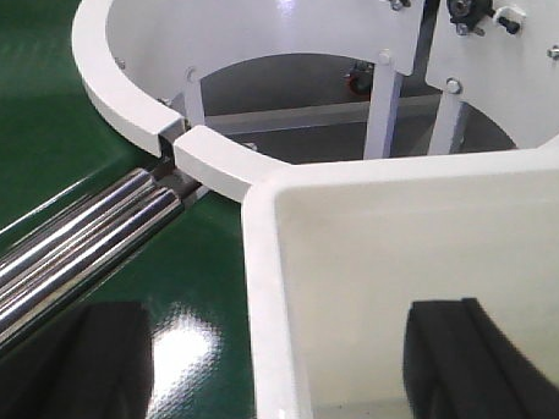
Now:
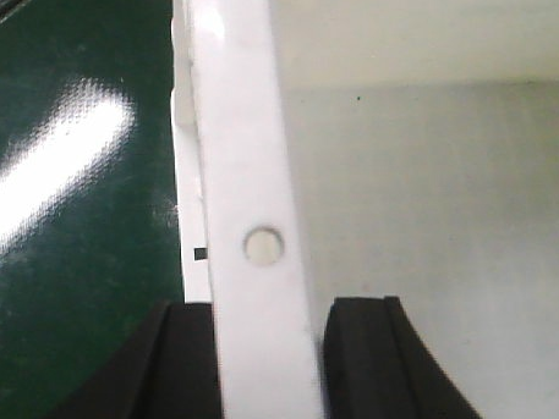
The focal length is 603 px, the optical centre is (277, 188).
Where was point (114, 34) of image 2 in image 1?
[205, 290]
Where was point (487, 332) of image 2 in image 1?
out of view
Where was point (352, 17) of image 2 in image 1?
hidden
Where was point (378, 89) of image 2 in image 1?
hidden
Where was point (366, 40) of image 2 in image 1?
hidden
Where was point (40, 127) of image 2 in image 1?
hidden
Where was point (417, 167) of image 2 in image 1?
out of view
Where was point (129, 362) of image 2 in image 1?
on the gripper
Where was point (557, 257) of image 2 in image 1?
out of view
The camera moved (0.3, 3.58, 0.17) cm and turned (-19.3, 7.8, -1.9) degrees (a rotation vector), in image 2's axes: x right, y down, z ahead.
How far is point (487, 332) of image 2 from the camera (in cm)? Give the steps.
Same point in image 1: out of view, so can't triangulate
Depth ≈ 31.1 cm
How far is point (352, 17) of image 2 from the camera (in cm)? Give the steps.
Same point in image 1: hidden, so can't triangulate
Depth ≈ 25.3 cm
